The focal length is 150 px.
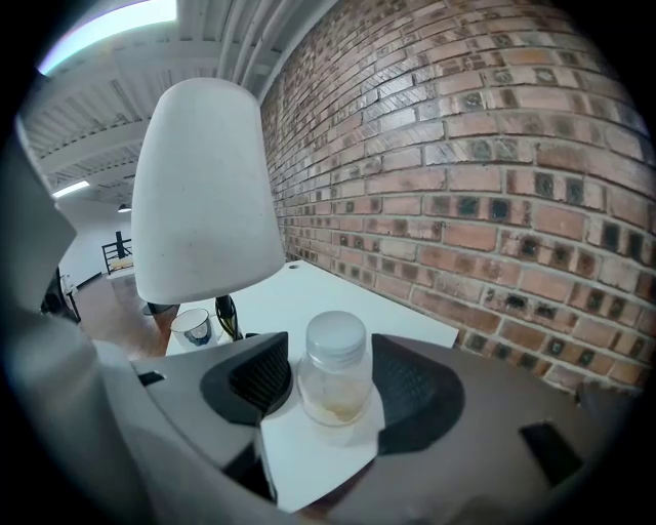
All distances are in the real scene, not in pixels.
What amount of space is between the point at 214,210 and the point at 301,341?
0.31 meters

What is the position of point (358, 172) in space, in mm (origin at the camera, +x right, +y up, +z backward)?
(98, 286, -467)

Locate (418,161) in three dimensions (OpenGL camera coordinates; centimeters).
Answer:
(22.1, 23.9, -30.9)

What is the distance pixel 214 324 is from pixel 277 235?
1.245ft

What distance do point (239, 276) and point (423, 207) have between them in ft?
1.31

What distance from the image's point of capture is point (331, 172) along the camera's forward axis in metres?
0.57

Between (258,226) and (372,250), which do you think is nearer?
(258,226)

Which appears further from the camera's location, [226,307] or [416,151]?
[416,151]

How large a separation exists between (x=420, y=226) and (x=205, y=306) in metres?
0.68

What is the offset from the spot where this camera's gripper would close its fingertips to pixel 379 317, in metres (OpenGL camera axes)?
(0.142, -0.101, -0.275)

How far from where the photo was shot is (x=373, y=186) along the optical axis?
432 millimetres

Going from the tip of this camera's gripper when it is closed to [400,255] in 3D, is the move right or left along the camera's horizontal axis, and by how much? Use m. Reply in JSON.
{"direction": "right", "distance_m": 0.207}

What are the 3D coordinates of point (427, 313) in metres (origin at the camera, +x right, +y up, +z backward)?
(0.267, -0.147, -0.361)

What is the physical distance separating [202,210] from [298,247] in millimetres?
852

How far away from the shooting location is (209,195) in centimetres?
8.1

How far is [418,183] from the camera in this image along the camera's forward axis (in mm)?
324

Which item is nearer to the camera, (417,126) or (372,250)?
(417,126)

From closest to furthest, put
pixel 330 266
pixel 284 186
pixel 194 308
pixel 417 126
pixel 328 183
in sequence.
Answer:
pixel 417 126, pixel 194 308, pixel 328 183, pixel 330 266, pixel 284 186

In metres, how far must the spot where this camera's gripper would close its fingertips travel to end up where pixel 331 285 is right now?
0.47

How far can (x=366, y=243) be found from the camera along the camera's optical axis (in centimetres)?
50.1

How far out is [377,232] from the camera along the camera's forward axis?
1.496ft

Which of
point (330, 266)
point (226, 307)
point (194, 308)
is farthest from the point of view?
point (330, 266)

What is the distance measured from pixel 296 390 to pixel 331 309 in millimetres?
246

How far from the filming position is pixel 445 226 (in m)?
0.30

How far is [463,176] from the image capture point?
23.9 cm

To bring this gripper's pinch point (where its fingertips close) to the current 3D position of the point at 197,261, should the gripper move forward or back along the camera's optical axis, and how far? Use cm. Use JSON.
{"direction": "back", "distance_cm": 2.6}

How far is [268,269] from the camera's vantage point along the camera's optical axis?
123 mm
